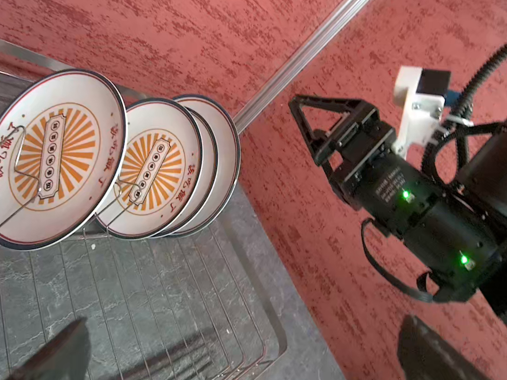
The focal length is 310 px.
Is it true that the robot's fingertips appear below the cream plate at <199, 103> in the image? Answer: Yes.
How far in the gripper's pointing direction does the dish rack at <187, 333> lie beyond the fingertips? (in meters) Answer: It's 0.218 m.
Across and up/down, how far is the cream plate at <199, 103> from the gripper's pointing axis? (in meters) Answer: It's 0.059 m left and 0.052 m down in the gripper's frame.
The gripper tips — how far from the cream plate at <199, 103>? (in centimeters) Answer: About 38.8 cm straight-line.
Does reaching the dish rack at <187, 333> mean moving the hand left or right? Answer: My answer: left.
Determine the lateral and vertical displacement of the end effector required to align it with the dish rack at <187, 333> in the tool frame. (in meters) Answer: To line the gripper up with the dish rack at <187, 333> in its own frame, it should move 0.073 m left and 0.302 m down.
